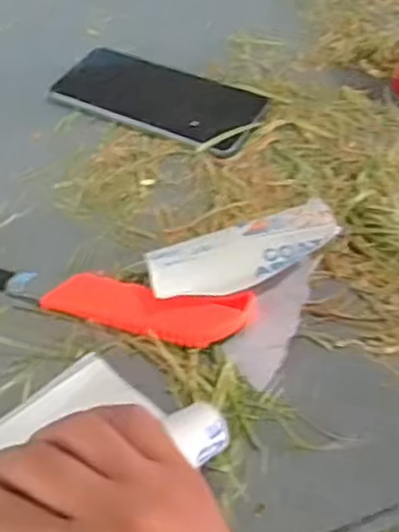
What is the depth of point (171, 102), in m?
0.545
